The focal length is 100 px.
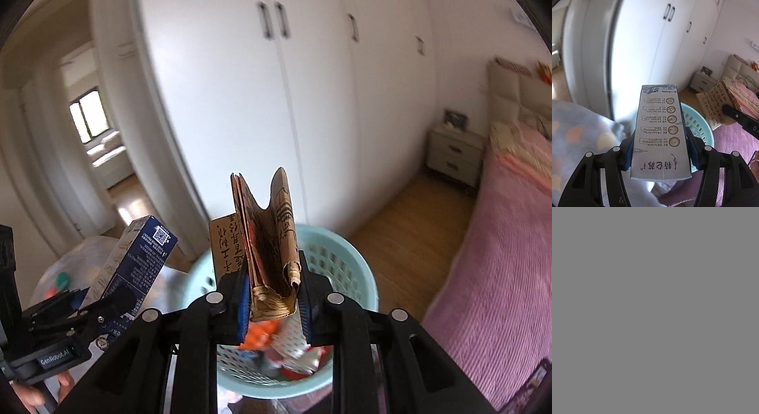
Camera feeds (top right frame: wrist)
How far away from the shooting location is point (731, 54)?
4.340 ft

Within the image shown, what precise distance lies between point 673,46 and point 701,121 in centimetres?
67.4

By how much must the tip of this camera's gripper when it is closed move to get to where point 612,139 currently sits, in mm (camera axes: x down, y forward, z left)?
(41, 64, 106)

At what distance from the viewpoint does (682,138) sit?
9.4cm

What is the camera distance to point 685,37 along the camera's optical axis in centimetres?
77.4

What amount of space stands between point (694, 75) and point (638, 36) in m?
1.636

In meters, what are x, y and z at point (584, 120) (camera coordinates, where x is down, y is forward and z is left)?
(0.041, 0.197, 0.180)

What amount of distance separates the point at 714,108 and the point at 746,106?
1.378 meters

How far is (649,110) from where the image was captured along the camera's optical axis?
0.120m

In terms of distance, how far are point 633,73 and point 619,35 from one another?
0.252 m

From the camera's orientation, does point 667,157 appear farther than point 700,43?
No

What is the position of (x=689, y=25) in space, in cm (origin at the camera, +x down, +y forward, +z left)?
(-75.6, 67.6, -31.0)

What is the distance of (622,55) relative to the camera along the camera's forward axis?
0.399 meters

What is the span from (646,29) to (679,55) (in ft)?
1.987

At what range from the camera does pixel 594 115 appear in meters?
0.217

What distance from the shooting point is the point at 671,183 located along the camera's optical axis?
329 mm

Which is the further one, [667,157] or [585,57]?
[585,57]

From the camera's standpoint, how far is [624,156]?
7.1 cm

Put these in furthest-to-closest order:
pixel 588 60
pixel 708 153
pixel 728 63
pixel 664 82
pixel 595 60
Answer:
pixel 728 63 → pixel 664 82 → pixel 588 60 → pixel 595 60 → pixel 708 153

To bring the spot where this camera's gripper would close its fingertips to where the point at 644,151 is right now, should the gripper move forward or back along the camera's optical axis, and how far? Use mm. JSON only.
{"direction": "back", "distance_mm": 43}

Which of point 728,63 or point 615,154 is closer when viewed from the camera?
point 615,154

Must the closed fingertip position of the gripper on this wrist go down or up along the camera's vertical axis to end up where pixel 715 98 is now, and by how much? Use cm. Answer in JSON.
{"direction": "up", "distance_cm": 4.7}

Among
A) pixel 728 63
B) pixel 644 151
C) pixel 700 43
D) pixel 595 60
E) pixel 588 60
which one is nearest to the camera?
pixel 644 151

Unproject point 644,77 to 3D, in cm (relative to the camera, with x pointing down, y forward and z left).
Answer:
(-17.8, 66.8, 8.1)

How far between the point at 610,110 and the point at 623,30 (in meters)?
0.463

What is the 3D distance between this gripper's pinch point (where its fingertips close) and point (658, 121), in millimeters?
28

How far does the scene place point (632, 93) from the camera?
65.6cm
